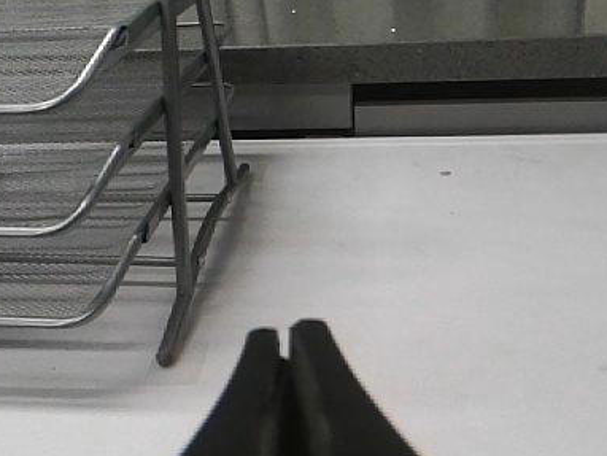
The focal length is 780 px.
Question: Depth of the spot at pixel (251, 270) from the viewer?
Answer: 54.1 cm.

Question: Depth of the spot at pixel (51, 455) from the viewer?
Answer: 39.3 cm.

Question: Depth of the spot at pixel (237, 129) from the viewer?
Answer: 77.0 cm.

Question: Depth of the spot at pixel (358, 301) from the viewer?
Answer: 50.2 cm.

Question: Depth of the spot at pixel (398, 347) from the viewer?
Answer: 45.6 cm.

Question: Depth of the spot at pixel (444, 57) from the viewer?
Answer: 70.7 cm.

